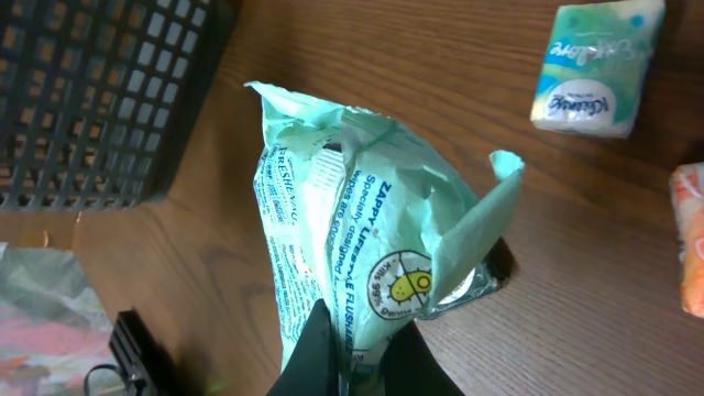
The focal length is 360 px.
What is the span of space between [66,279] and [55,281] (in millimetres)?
21

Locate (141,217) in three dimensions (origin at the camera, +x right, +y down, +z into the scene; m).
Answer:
(-0.347, 0.035, 0.593)

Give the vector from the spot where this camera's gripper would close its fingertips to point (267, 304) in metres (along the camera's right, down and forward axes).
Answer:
(-0.086, 0.081, 0.286)

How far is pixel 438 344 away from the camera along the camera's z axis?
266 millimetres

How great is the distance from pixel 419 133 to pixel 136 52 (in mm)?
356

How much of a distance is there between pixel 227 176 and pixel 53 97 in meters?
0.198

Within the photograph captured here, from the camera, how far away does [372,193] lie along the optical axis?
0.064 m

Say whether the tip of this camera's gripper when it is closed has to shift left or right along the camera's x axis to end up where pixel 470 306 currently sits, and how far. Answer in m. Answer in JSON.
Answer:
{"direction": "right", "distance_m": 0.088}

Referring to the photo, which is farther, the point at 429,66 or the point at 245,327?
the point at 245,327

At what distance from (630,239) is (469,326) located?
11.4 centimetres

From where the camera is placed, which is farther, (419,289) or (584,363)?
(584,363)

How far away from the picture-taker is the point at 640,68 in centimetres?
19.3

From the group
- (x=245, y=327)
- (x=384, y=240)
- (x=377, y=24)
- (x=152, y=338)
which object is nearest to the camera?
(x=384, y=240)

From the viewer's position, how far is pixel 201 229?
0.478 m

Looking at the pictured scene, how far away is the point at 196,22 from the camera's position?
0.455 metres

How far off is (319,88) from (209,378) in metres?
0.363

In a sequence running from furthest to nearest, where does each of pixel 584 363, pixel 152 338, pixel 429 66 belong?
pixel 152 338, pixel 429 66, pixel 584 363

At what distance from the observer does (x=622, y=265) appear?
0.207 meters

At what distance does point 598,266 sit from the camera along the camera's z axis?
21.4cm

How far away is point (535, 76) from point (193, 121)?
0.451 metres

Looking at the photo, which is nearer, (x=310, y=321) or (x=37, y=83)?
(x=310, y=321)

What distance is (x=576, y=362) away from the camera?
21.4 centimetres

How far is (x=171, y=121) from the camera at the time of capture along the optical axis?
49.6cm

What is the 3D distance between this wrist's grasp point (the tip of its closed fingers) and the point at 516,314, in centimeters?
18.6

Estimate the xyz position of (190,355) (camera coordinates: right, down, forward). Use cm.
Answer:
(-20.3, 20.5, 45.5)

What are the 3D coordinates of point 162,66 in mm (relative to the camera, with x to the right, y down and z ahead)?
(-237, -165, 450)

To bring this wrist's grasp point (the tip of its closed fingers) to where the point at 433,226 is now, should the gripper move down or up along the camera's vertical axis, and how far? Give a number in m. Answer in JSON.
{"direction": "up", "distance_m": 0.030}
